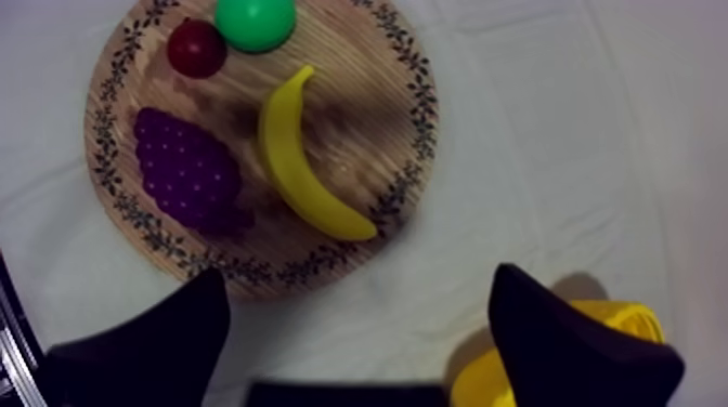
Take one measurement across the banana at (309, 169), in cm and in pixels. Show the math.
True size ≈ 12.5 cm
Edge pixels: (277, 87), (337, 238)
Apparent size = √((337 - 277)² + (238 - 87)²) = 162 px
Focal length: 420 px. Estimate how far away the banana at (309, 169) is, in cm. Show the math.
Depth = focal length · true size / apparent size = 420 · 12.5 / 162 = 32.4 cm
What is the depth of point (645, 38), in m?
0.38
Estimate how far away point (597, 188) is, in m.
0.41
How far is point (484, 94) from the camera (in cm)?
37.8
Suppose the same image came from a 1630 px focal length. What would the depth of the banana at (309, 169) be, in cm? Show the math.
Depth = focal length · true size / apparent size = 1630 · 12.5 / 162 = 125.8 cm
